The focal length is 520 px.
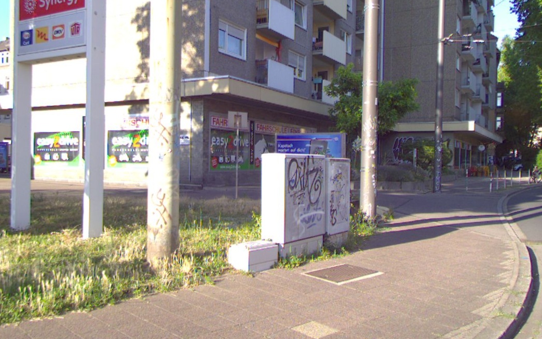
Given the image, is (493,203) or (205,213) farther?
(493,203)

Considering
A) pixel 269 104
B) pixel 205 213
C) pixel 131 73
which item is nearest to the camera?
pixel 205 213

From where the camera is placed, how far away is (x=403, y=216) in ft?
40.6

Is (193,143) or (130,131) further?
(130,131)

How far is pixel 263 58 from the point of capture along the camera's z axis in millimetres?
23835

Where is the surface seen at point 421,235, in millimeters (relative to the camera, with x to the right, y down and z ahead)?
(2708, 1153, 9582)

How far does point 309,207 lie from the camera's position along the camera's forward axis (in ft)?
23.6

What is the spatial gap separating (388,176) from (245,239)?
1570 centimetres

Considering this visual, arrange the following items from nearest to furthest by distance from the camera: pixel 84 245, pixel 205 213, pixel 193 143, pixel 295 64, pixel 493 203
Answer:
pixel 84 245 → pixel 205 213 → pixel 493 203 → pixel 193 143 → pixel 295 64

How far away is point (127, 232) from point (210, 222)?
1.77 metres

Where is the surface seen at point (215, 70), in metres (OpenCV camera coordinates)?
(-2.29, -3.91, 20.96)

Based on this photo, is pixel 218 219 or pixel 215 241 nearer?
pixel 215 241

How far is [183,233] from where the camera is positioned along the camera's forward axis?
293 inches

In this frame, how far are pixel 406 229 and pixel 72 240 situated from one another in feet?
20.9

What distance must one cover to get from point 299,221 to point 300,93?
18247 mm

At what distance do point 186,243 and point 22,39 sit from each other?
4137mm

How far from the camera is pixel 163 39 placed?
5840 mm

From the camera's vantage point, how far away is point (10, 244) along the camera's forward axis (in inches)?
258

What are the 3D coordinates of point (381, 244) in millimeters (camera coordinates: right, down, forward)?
(1736, 1139, 8330)

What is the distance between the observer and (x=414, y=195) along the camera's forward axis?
1900 cm

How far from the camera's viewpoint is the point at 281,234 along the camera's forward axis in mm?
6694

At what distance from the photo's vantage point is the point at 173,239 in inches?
267

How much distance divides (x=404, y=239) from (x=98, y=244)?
5.13m
